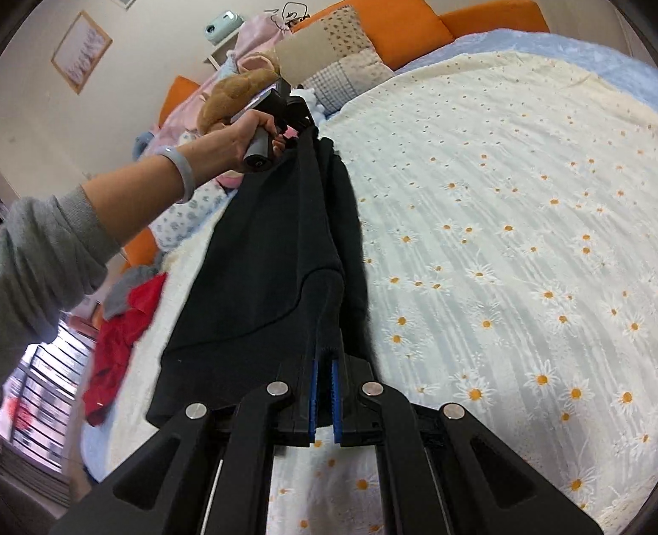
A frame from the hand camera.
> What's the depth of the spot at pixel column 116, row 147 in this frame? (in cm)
~107.0 cm
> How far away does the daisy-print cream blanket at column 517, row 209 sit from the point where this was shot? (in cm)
~13.8 cm
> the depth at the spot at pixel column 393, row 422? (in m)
~0.063 m
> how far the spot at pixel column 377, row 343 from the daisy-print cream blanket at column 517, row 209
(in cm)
~12.7 cm
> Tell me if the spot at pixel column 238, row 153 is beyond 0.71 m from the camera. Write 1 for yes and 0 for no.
0
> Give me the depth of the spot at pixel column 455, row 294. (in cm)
~13.6 cm
